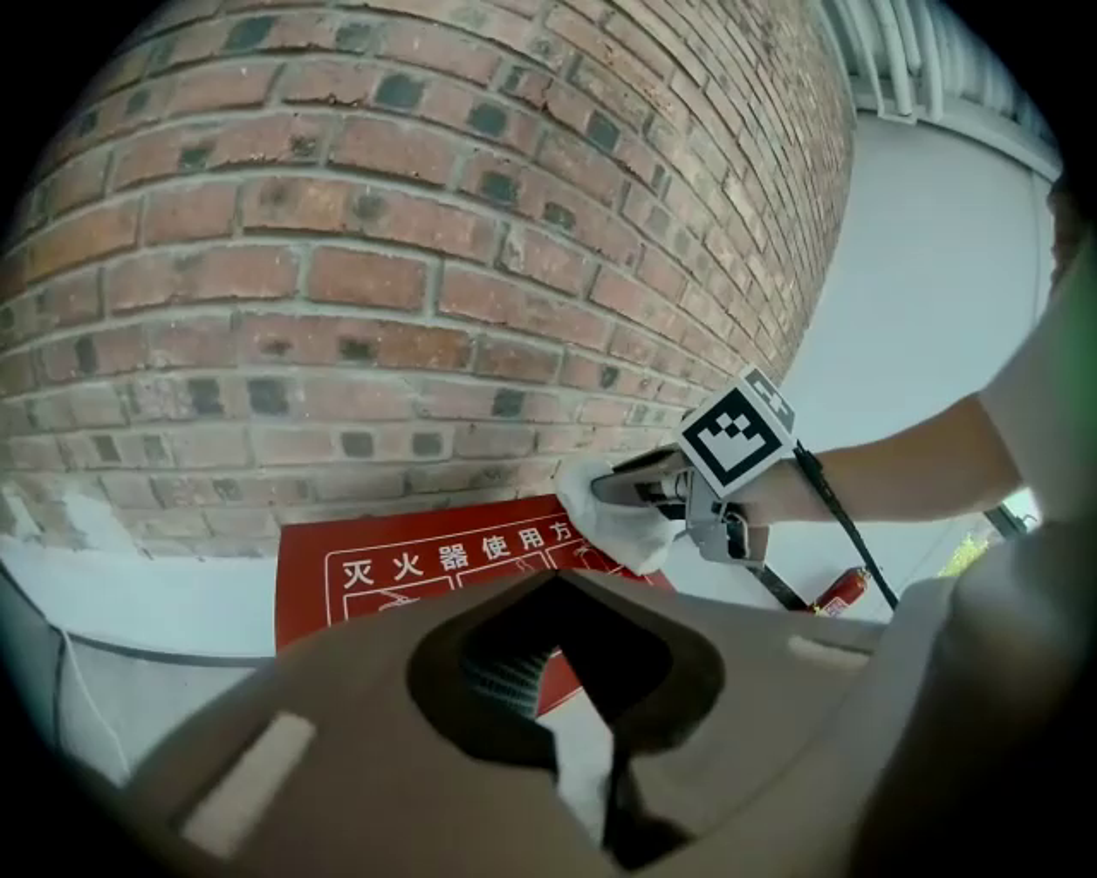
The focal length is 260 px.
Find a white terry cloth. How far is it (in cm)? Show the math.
Position in the image: (635, 535)
Endpoints: (559, 470), (666, 556)
Apparent size = √((666 - 559)² + (556 - 470)²) = 137 px
True size ≈ 15.2 cm
Depth = focal length · true size / apparent size = 260 · 15.2 / 137 = 28.8 cm
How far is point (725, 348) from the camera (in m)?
0.549
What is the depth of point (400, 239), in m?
0.177
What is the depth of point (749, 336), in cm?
58.4
